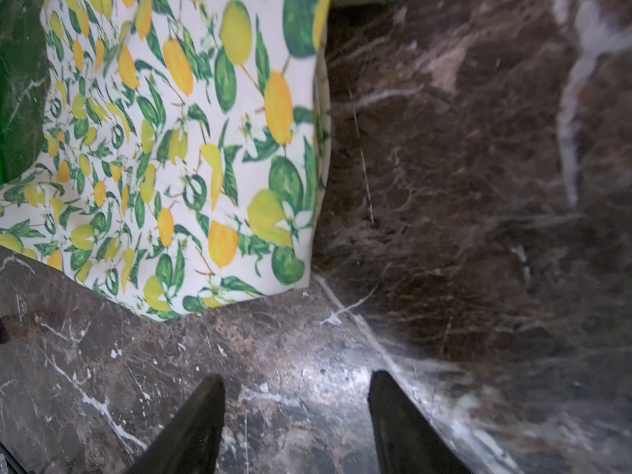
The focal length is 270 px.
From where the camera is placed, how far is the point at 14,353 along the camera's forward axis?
1.234 ft

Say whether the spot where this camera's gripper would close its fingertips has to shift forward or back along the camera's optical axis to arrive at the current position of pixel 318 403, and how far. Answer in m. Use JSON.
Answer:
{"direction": "forward", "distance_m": 0.043}

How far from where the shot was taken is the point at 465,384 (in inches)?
4.22

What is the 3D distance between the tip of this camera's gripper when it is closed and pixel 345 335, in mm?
41

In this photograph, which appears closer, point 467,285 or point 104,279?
point 467,285

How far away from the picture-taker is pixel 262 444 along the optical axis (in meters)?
0.156

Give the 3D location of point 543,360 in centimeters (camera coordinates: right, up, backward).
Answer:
(7.7, -3.9, -9.6)

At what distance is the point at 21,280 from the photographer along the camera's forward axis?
34.5cm

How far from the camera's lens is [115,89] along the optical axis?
0.564 feet

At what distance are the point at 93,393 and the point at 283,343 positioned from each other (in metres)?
0.258

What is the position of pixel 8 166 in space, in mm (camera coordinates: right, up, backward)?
(-438, 95, -347)

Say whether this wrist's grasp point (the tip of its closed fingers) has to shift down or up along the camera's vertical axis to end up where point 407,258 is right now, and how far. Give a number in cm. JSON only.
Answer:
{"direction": "up", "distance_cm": 4.1}

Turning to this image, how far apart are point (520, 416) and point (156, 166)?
0.674 feet

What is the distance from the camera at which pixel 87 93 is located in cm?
20.9

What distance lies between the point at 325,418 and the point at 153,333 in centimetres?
14.9

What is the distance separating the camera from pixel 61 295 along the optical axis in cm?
28.3

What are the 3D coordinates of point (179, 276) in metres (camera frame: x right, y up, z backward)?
(-0.078, -0.021, -0.145)

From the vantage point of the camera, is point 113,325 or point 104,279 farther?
point 113,325

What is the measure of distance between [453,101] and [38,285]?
0.470 metres

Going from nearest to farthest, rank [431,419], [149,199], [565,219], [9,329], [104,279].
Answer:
[565,219] → [431,419] → [149,199] → [104,279] → [9,329]

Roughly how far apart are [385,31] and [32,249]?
1.106 feet

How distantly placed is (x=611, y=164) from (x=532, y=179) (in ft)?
0.060

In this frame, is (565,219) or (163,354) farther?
(163,354)

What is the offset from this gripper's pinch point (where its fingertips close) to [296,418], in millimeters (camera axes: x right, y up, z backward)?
(-3, -42, -50)

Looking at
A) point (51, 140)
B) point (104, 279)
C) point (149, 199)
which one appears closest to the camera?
point (149, 199)

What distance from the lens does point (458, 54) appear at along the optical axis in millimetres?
103

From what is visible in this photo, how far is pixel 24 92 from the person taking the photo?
1.001ft
